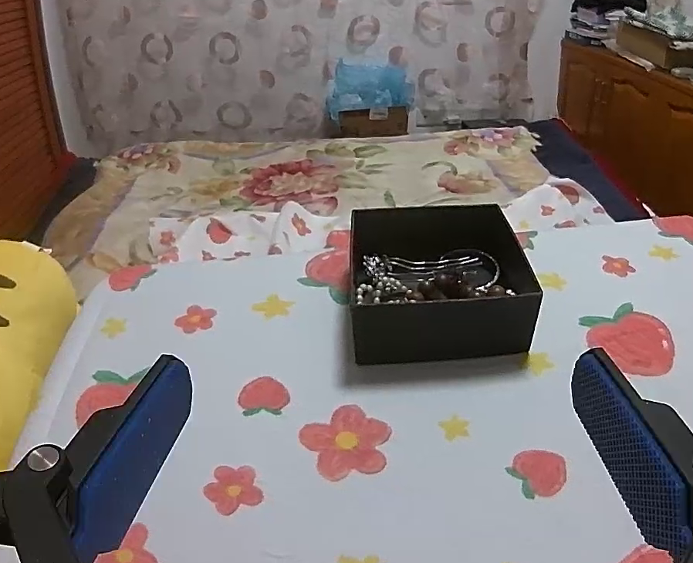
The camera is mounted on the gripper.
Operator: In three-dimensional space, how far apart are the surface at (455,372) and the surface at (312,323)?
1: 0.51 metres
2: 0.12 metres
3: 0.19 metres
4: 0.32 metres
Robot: 2
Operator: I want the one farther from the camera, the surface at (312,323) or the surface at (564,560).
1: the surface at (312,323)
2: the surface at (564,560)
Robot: 1
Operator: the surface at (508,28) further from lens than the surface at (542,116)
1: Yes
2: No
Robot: 2
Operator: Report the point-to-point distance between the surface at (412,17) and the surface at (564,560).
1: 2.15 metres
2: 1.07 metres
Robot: 1
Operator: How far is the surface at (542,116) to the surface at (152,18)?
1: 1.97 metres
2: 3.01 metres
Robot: 1
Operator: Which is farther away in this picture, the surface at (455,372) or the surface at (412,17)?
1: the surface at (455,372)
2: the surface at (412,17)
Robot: 2
